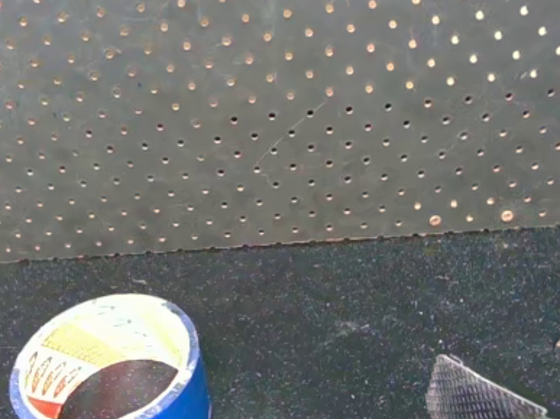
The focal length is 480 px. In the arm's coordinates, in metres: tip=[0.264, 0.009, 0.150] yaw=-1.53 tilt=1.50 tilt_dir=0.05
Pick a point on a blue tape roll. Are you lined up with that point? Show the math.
Blue tape roll: at (115, 380)
Going straight down, the gripper lands: below the picture
Offset right in the picture ≈ -0.075 m
Offset up in the picture ≈ 0.114 m
Picture right, in the arm's axes = (cos(yaw), sin(yaw)) = (cos(-1.53), sin(-1.53)) = (0.041, -0.999)
Picture up, in the arm's axes = (-sin(yaw), cos(yaw)) = (0.999, 0.041)
Move = offset right × picture right + offset up × picture up = -0.075 × (0.041, -0.999) + 0.114 × (0.999, 0.041) = (0.111, 0.080) m
Goal = tip + move = (0.264, 0.009) + (0.111, 0.080) = (0.375, 0.089) m
Length of the move = √(0.111² + 0.080²) = 0.137 m
Lined up (within 0.02 m)? 0.137 ≥ 0.02, so no
